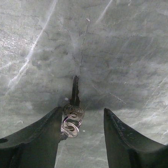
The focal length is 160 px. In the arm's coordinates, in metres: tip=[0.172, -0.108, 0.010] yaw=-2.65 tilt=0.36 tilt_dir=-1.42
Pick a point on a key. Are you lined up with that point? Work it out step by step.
Key: pixel (75, 91)
Where the gripper would land: (82, 109)
Error right in the picture ≈ -0.006 m
Error up in the picture ≈ 0.019 m
Picture right, in the arm's axes = (cos(yaw), sin(yaw)) = (cos(-2.65), sin(-2.65)) = (-0.882, -0.472)
Picture up, in the arm's axes = (-sin(yaw), cos(yaw)) = (0.472, -0.882)
Move = error right × picture right + error up × picture up = -0.006 × (-0.882, -0.472) + 0.019 × (0.472, -0.882) = (0.014, -0.014) m
Target = tip + move = (0.172, -0.108) + (0.014, -0.014) = (0.186, -0.122) m
Length of the move = √(0.014² + (-0.014)²) = 0.01980 m
Lined up (within 0.02 m)? 0.01980 < 0.02, so yes
